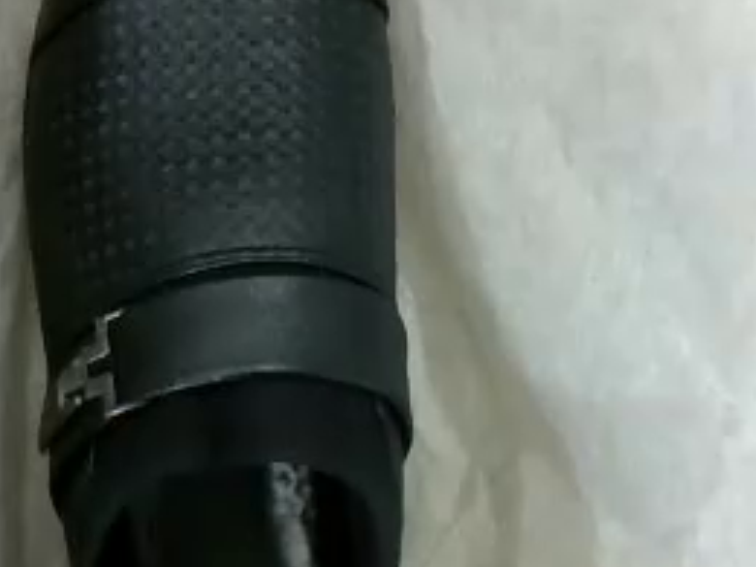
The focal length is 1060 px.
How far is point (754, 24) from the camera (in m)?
0.171
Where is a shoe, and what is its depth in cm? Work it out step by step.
Pixel: (207, 100)
Edge pixels: (40, 307), (391, 289)
Apparent span = sqrt((391 - 40)**2 + (307 - 289)**2) = 351 px
True span ~ 7.5 cm
Distance from the camera = focal length * true span / apparent span = 1060 * 7.5 / 351 = 22.6 cm
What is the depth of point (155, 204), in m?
0.209
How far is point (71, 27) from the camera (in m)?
0.220
